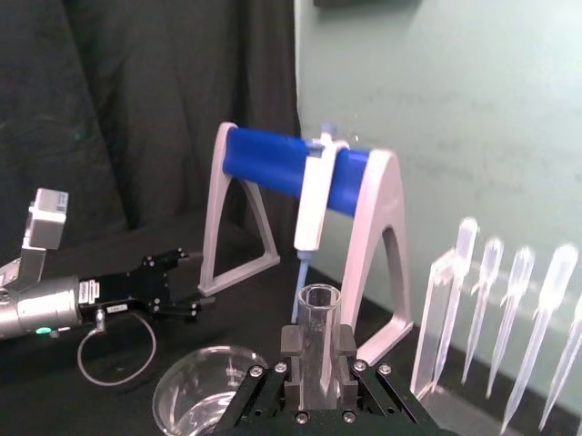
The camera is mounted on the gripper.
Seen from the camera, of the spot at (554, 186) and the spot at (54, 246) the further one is the spot at (554, 186).
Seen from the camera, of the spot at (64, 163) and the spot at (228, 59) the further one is the spot at (228, 59).
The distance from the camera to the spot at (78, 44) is 67.7 cm.
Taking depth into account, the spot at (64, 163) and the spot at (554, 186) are 91.2 cm apart.
